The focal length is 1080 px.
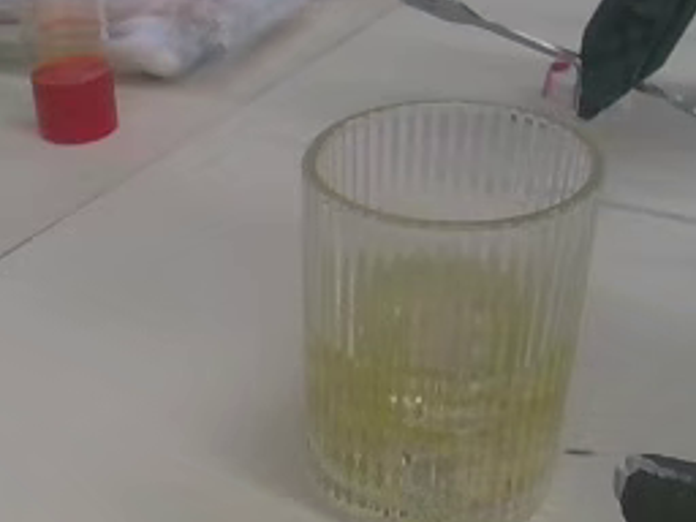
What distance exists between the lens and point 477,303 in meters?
0.246

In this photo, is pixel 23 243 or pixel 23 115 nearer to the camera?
pixel 23 243

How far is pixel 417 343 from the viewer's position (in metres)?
0.251

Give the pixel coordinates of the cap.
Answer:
(550, 85)

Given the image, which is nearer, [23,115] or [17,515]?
[17,515]

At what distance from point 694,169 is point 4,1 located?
33.9 centimetres

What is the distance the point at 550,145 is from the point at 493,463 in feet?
0.260

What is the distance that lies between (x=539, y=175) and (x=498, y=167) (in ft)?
0.043

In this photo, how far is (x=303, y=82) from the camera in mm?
539

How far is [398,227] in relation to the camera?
23.8cm

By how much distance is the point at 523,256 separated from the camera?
0.800ft

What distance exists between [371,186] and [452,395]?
62 millimetres

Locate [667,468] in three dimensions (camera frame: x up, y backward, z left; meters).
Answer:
(-0.018, -0.095, -0.027)

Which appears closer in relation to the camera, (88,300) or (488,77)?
(88,300)

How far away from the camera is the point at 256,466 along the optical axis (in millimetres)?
297

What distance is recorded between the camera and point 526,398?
0.874 ft

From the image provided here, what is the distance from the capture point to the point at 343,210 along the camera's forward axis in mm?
242

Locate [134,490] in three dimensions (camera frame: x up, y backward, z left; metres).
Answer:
(-0.063, -0.287, 0.059)
